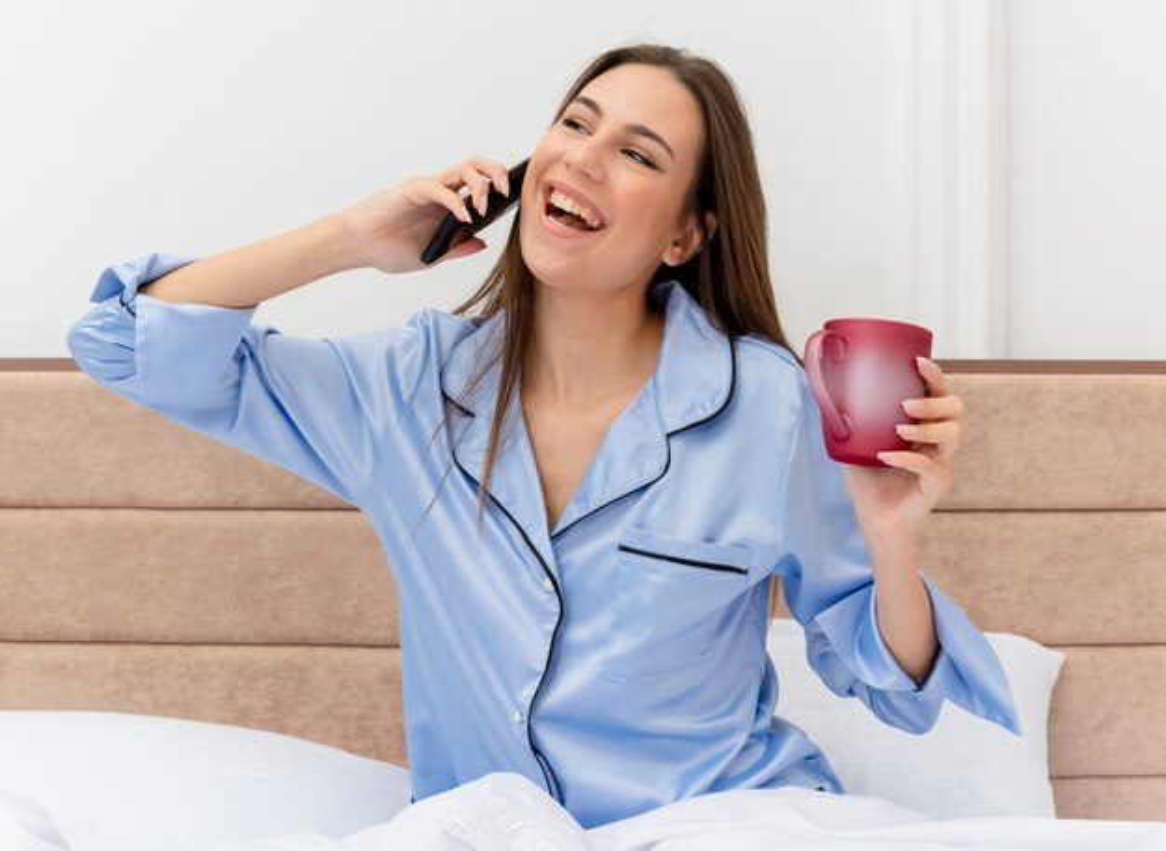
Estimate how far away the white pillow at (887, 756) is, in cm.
173.2
